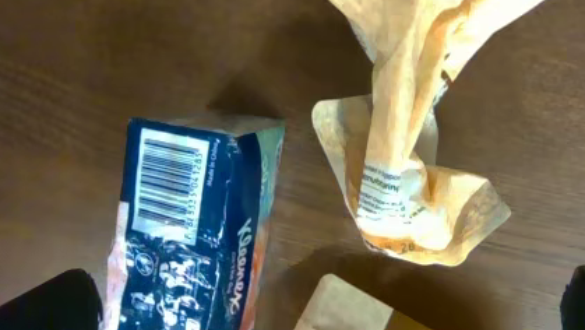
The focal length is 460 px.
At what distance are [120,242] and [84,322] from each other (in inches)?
4.81

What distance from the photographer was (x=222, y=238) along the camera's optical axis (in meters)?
0.200

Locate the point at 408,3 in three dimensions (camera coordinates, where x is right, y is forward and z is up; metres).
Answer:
(0.048, 0.181, 0.067)

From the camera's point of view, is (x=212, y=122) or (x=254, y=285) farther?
(x=254, y=285)

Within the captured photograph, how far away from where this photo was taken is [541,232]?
0.234 m

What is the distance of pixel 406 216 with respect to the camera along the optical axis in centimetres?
18.4

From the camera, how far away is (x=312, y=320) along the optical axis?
0.812ft

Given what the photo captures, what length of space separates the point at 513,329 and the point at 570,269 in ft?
0.151

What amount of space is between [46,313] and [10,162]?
0.853 feet

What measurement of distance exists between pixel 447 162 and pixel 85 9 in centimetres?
22.9

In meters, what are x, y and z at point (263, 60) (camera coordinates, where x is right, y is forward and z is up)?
(-0.016, 0.257, 0.059)

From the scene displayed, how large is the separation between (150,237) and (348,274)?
0.114m

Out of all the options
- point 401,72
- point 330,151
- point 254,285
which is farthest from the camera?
point 254,285

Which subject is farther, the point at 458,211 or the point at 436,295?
the point at 436,295

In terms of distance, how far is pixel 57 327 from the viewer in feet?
0.290

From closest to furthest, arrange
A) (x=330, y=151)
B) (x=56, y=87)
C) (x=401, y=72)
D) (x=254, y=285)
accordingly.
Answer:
(x=401, y=72)
(x=330, y=151)
(x=254, y=285)
(x=56, y=87)

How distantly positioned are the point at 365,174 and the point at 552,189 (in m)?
0.114

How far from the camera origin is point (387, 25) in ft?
0.624

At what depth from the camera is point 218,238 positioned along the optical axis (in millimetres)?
199

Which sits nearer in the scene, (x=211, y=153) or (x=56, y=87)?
(x=211, y=153)

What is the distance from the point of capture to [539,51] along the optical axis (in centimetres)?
22.0

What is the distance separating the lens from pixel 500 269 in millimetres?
242

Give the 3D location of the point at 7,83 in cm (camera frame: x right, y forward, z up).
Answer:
(-17.5, 29.8, 5.1)
